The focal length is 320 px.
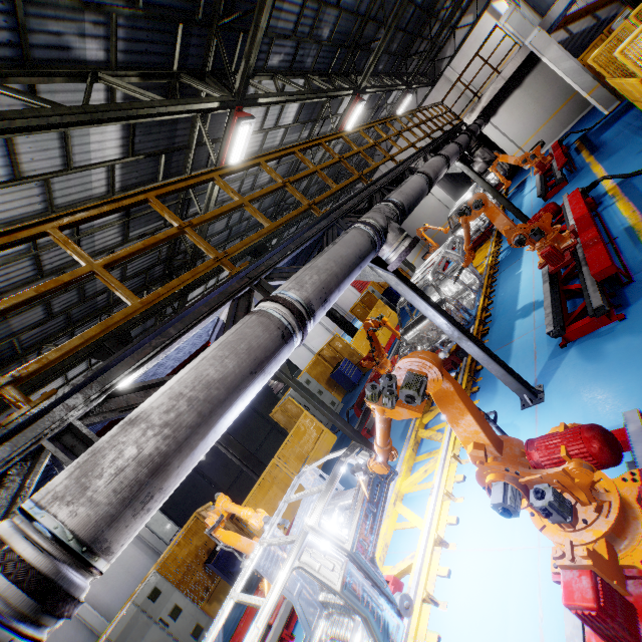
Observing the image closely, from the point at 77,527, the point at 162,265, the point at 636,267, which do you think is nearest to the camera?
the point at 77,527

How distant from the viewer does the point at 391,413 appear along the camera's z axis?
283 cm

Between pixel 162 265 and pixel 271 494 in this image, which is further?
pixel 162 265

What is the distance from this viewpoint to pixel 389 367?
10.4m

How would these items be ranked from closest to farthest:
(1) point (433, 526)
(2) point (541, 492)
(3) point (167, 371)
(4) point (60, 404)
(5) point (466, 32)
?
(4) point (60, 404) < (2) point (541, 492) < (3) point (167, 371) < (1) point (433, 526) < (5) point (466, 32)

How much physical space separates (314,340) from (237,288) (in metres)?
32.0

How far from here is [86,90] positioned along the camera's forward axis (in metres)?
5.26

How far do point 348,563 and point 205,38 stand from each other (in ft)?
32.6

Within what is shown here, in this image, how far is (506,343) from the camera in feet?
21.6

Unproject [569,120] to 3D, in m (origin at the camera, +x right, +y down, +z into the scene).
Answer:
(12.14, -9.79, 15.70)

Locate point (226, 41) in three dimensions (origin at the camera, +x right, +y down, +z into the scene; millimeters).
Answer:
(-2243, -6609, 7594)

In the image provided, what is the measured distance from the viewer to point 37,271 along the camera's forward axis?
25.6 feet

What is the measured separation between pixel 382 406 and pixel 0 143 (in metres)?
7.42

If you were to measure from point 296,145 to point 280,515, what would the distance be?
5961mm

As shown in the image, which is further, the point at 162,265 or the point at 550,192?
the point at 162,265

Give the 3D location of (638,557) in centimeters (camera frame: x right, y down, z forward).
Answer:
(220, 164, 222)

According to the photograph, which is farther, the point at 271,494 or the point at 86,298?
the point at 86,298

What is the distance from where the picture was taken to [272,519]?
4.70 meters

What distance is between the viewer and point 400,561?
4.48m

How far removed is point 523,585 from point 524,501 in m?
1.25

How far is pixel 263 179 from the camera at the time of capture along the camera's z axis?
46.9 ft

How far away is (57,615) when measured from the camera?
1320mm

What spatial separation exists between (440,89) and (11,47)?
2683 centimetres
